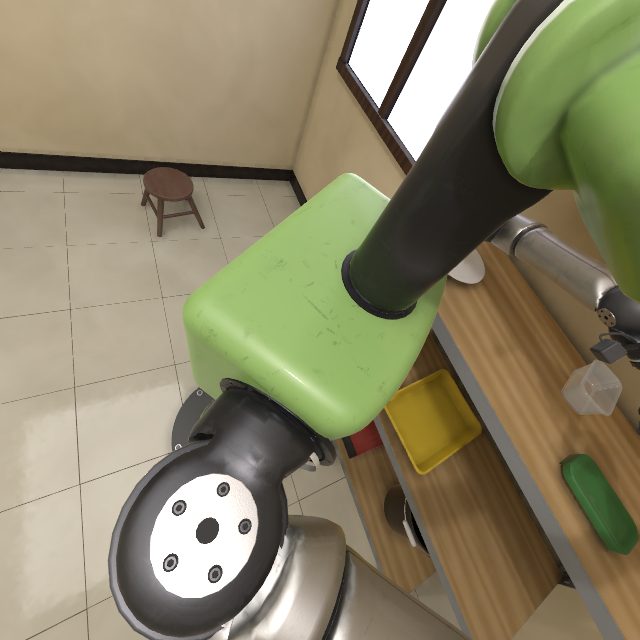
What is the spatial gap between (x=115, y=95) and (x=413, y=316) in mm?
2079

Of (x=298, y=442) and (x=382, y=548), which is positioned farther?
(x=382, y=548)

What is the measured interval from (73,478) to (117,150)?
1.798 m

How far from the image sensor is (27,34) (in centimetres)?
121.2

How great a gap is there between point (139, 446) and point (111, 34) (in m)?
1.880

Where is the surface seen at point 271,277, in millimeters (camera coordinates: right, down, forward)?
(-39, -34, 227)

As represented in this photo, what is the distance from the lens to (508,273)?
0.907 meters

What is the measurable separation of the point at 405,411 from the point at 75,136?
226.4cm

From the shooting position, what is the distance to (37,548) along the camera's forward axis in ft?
3.252

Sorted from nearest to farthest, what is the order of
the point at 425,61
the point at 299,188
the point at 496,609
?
1. the point at 496,609
2. the point at 425,61
3. the point at 299,188

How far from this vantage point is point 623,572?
21.54 inches

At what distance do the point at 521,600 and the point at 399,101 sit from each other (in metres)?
1.932

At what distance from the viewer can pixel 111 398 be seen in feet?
4.146

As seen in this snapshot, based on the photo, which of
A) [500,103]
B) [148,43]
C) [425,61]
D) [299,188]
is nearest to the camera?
[500,103]

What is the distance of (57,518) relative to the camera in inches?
40.96

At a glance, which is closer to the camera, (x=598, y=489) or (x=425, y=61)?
(x=598, y=489)

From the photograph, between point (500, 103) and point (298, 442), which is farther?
point (298, 442)

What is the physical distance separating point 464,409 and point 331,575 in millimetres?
1147

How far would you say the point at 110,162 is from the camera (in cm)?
175.9

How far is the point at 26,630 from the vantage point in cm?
90.5

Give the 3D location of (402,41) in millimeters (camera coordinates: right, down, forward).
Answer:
(347, -1173, 1181)

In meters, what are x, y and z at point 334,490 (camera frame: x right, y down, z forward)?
(0.072, 0.846, 1.392)

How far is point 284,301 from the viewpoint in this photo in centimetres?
22.0
